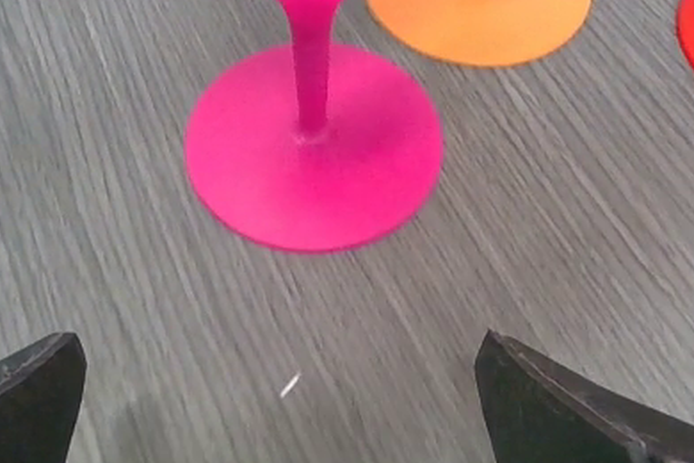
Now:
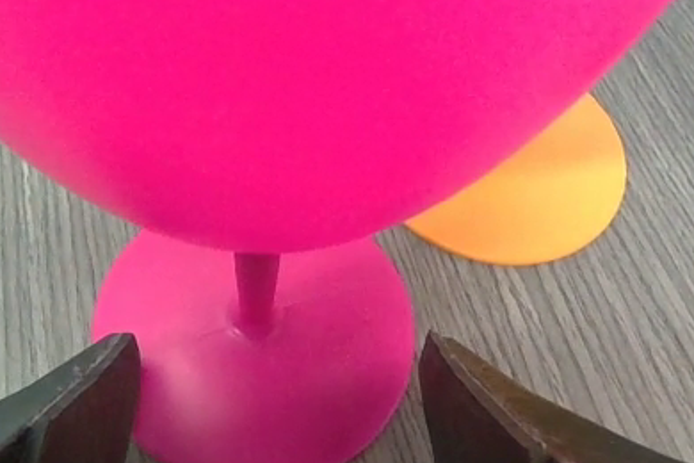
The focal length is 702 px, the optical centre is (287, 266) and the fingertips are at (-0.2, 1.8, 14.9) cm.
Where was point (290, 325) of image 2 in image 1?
[343, 129]
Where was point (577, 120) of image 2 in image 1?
out of view
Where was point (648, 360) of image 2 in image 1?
[631, 116]
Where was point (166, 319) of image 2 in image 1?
[243, 141]
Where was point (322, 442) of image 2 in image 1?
[384, 209]
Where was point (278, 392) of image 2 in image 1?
[342, 178]
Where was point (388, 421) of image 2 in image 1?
[432, 189]
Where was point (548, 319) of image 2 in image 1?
[545, 99]
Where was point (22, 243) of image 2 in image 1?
[114, 114]
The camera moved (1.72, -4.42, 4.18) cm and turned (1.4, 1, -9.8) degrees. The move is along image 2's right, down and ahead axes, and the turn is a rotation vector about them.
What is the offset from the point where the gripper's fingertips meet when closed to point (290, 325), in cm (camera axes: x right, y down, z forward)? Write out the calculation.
In image 1: (343, 129)
Lens distortion: small
Corrected for the turn = (343, 129) rotated by (-1.4, -1, 9.8) degrees = (351, 157)
Parallax in y = 157 - 325 = -168 px
Pixels from centre = 157 - 266 = -109 px
Depth = (focal length * move down - pixels from centre * move ahead) / parallax = (702 * (-4.42) - (-109) * 4.18) / (-168) = (-3102.84 - (-455.62)) / (-168) = -2647.22 / (-168) = 15.8 cm
Right of the camera = (x - centre x) * depth / focal length = (290 - 287) * 15.8 / 702 = 0.1 cm
Down from the camera = (y - centre y) * depth / focal length = (325 - 266) * 15.8 / 702 = 1.3 cm
Offset = (right, down, depth) - fingertips = (0.1, 1.3, 15.8) - (-0.2, 1.8, 14.9) = (0.3, -0.5, 0.9) cm
Would the fingertips close on that exact spot? maybe
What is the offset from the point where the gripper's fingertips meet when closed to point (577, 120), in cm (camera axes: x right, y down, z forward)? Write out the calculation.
In image 1: out of view, so can't triangulate
Depth ~ 19.7 cm
Right of the camera = (x - centre x) * depth / focal length = (577 - 287) * 19.7 / 702 = 8.1 cm
Down from the camera = (y - centre y) * depth / focal length = (120 - 266) * 19.7 / 702 = -4.1 cm
Offset = (right, down, depth) - fingertips = (8.1, -4.1, 19.7) - (-0.2, 1.8, 14.9) = (8.3, -5.9, 4.8) cm
Would the fingertips close on that exact spot? no
